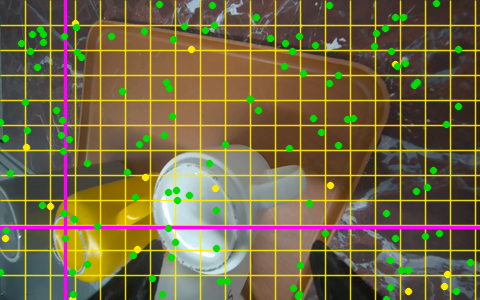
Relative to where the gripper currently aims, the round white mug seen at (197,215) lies 0.023 metres left and 0.002 metres up.
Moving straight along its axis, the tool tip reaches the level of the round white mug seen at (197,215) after 0.020 metres.
